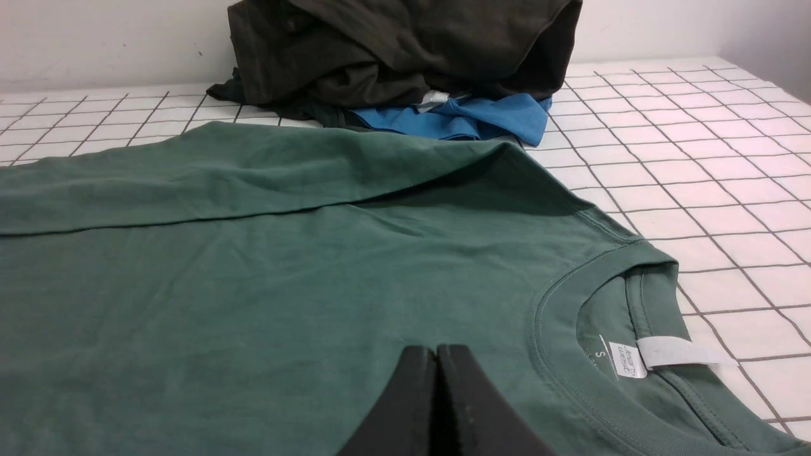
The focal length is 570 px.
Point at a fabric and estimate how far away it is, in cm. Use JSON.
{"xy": [471, 118], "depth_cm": 56.1}
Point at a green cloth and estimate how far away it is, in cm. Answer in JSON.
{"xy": [235, 257], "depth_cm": 41.3}
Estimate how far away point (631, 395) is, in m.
0.298
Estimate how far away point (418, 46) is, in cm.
58.2
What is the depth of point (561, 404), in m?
0.294
